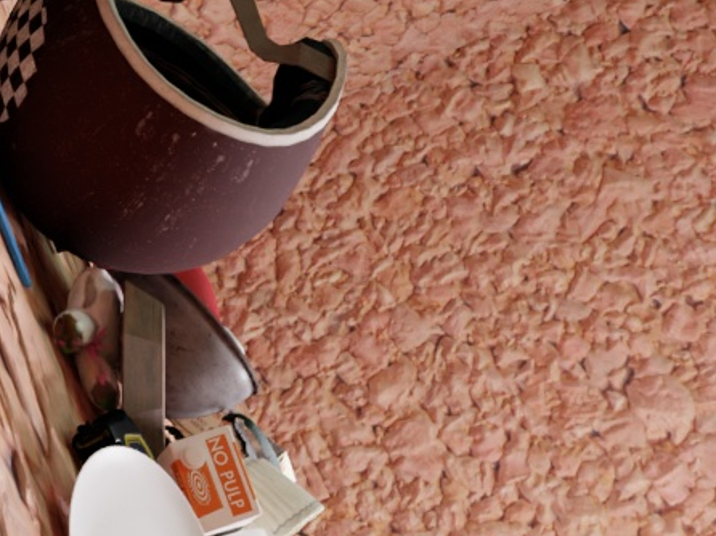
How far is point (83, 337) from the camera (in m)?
0.95
